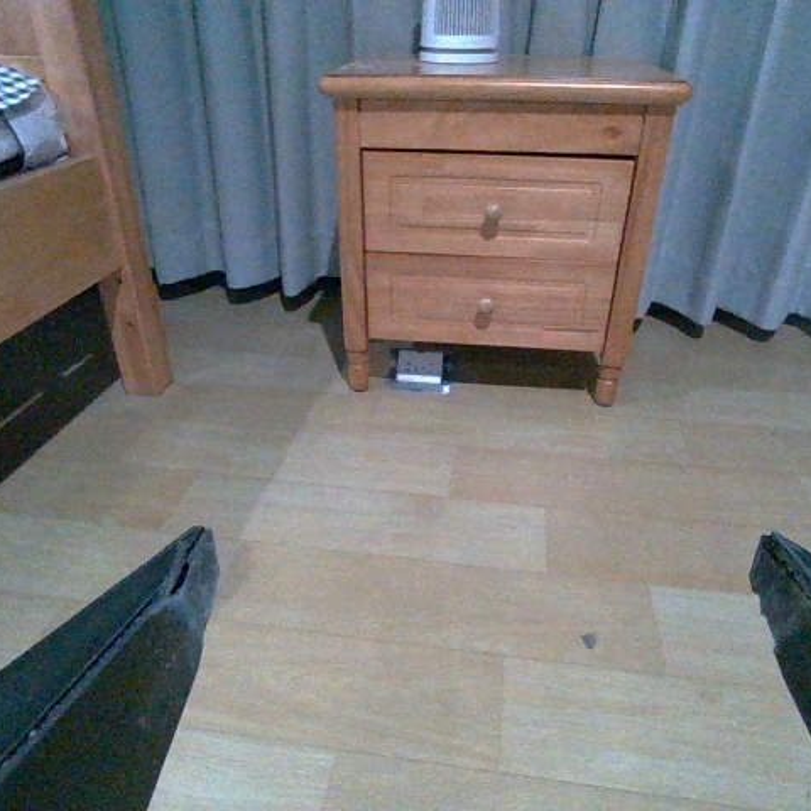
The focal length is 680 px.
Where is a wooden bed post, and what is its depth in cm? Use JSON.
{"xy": [68, 24], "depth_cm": 81.4}
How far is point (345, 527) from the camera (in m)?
0.86
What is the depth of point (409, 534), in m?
0.85
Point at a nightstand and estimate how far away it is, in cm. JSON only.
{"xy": [499, 185], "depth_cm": 91.5}
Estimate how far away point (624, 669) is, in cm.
67.7
